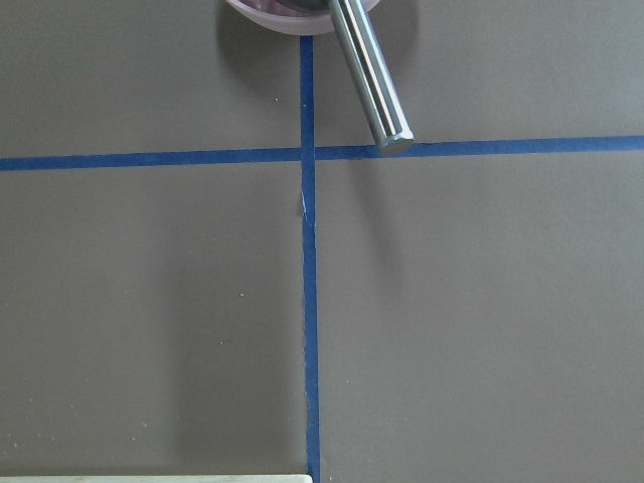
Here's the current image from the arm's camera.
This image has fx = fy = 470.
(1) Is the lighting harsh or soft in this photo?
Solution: The lighting is fairly soft, with only faint, blurry-edged shadows on the surface.
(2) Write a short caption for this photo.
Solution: A shiny metal rod and part of a pink round object above a grey surface marked with crossing blue lines.
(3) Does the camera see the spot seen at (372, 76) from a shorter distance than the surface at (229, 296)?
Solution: yep
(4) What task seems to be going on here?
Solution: It isn't clear from this one photo, though it may involve handling the pink round object or the metal rod at the top.
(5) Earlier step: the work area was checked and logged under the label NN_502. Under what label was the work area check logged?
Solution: The work area check was logged under NN_502.
